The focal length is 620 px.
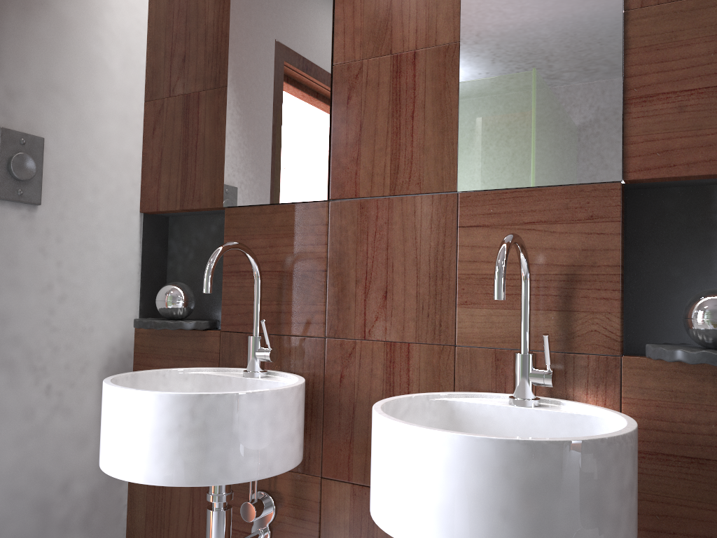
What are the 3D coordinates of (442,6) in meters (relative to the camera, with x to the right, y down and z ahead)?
(0.18, -0.56, 1.33)

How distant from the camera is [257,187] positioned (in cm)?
154

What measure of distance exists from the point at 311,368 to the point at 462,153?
595 mm

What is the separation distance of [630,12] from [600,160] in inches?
10.9

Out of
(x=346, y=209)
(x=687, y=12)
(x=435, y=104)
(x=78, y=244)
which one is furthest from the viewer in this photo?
(x=78, y=244)

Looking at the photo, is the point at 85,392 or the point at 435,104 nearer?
the point at 435,104

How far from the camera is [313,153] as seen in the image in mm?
1468

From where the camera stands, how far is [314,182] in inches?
57.6

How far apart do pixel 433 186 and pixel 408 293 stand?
23 cm

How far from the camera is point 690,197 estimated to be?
1.18 m

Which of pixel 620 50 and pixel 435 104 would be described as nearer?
pixel 620 50

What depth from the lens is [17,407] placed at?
4.73ft

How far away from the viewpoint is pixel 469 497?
2.70ft

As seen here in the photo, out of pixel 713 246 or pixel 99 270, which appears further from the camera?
pixel 99 270

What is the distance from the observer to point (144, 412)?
3.70 feet

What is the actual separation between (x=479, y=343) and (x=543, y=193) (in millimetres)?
321

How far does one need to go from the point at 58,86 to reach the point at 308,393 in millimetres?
973

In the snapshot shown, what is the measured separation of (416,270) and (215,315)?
0.69m

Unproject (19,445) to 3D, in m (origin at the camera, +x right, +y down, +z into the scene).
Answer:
(-0.79, 0.41, 1.44)

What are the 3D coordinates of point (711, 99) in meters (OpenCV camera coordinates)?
(0.61, -0.29, 1.08)

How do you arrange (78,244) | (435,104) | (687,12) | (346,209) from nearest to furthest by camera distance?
(687,12), (435,104), (346,209), (78,244)

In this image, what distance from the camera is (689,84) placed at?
1093mm

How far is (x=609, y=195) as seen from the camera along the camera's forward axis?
1145 millimetres
